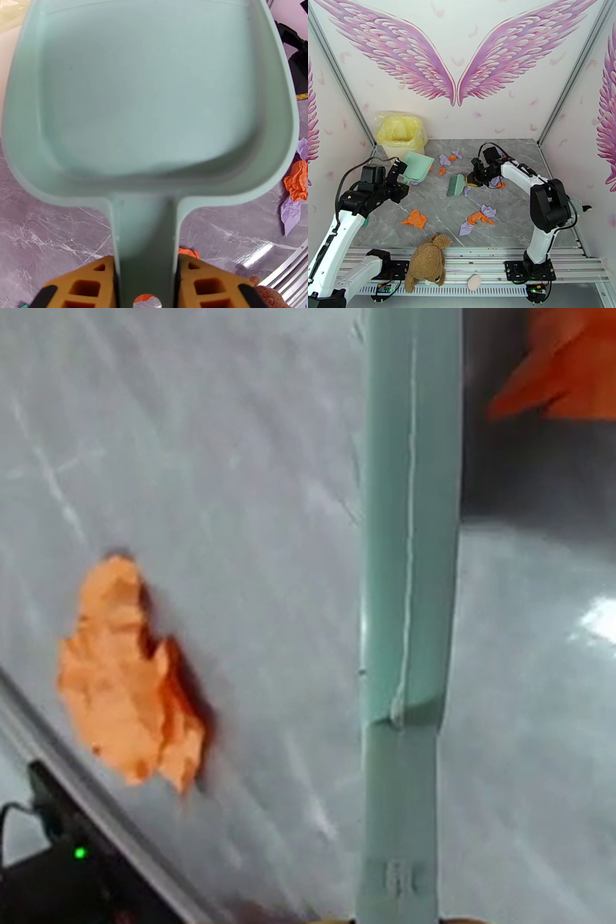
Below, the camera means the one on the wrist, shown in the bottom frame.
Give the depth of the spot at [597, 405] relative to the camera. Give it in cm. Somewhere near 16.9 cm.
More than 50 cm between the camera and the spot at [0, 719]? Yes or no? yes
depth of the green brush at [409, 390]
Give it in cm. Somewhere near 8.4 cm.
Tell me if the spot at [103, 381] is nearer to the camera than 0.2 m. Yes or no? no
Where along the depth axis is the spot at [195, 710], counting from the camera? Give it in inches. 14.6 in or so.
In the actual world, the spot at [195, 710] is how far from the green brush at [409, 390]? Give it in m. Around 0.299 m, point to point.
